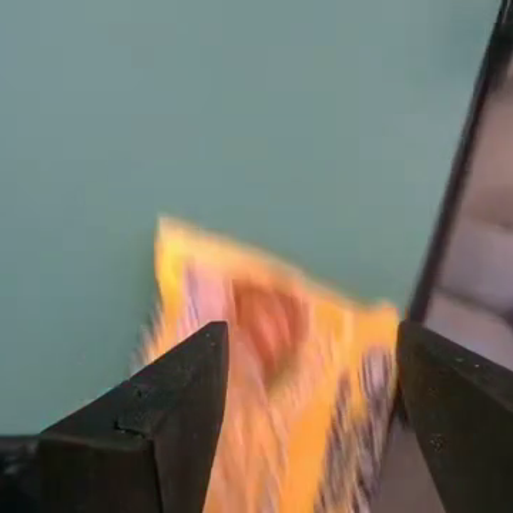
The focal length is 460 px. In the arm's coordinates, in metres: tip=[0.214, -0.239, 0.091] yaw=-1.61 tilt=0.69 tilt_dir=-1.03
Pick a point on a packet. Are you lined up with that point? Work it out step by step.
Packet: pixel (268, 355)
Spot straight below the gripper: (191, 315)
Gap right in the image ≈ 0.028 m
Gap up in the image ≈ -0.016 m
Image right, in the arm's axes = (cos(yaw), sin(yaw)) = (cos(-1.61), sin(-1.61)) = (-0.039, -0.999)
Image up, in the arm's axes = (-sin(yaw), cos(yaw)) = (0.999, -0.039)
Move = gap right × image right + gap up × image up = 0.028 × (-0.039, -0.999) + (-0.016) × (0.999, -0.039) = (-0.017, -0.027) m
Goal = tip + move = (0.214, -0.239) + (-0.017, -0.027) = (0.197, -0.266) m
Length of the move = √((-0.017)² + (-0.027)²) = 0.032 m
Lined up (within 0.02 m)? 0.032 ≥ 0.02, so no
